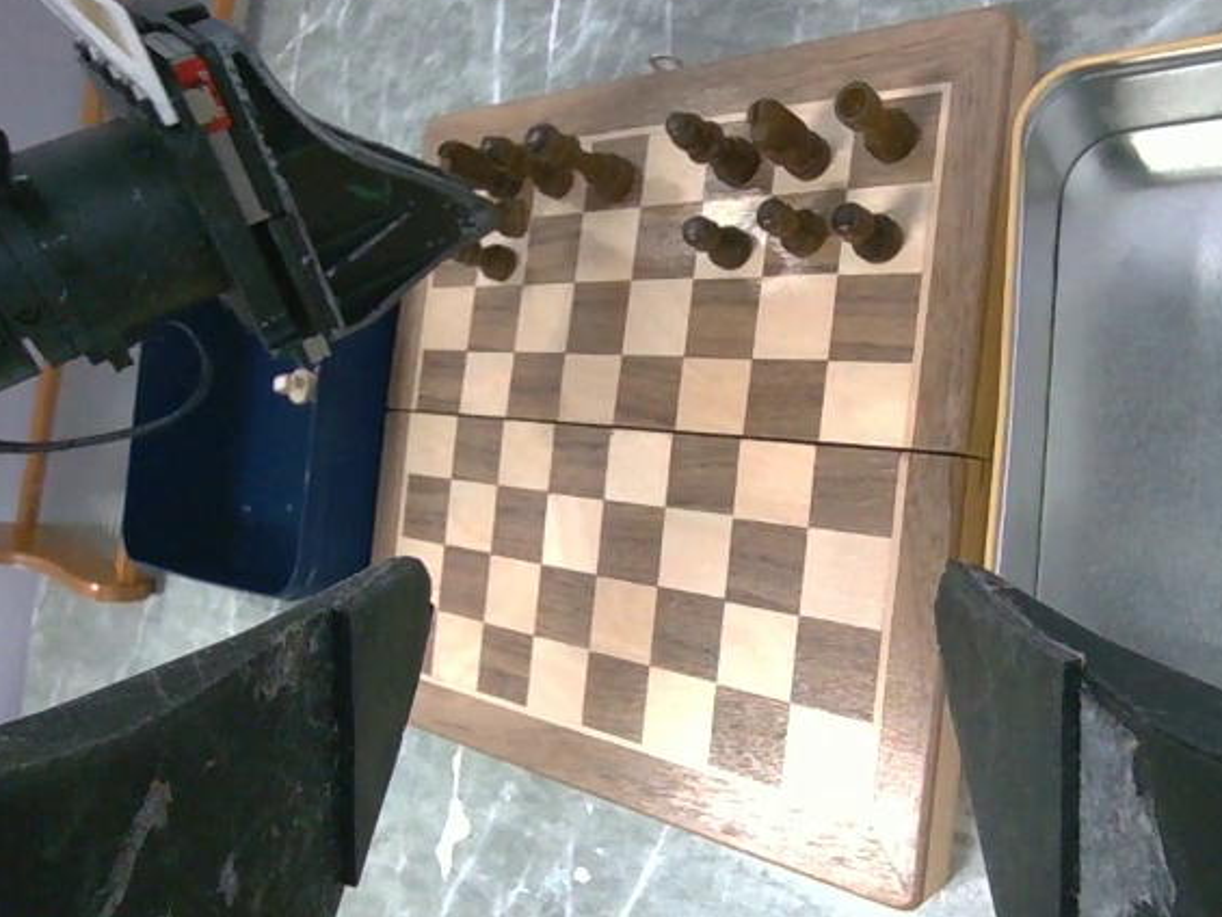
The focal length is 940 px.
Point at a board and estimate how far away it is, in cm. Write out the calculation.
Pixel: (691, 435)
Edge pixels: (650, 812), (728, 63)
Size in the image = √((728 − 650)² + (812 − 63)²) = 753 px
Real size ≈ 28.3 cm
Distance from the camera = focal length × real size / size in the image = 940 × 28.3 / 753 = 35.3 cm
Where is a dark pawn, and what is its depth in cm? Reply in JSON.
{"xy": [870, 230], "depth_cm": 29.5}
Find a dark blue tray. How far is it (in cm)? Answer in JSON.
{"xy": [251, 481], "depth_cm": 56.0}
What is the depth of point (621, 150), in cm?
38.2
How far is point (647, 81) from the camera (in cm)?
37.7
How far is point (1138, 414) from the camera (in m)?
0.284
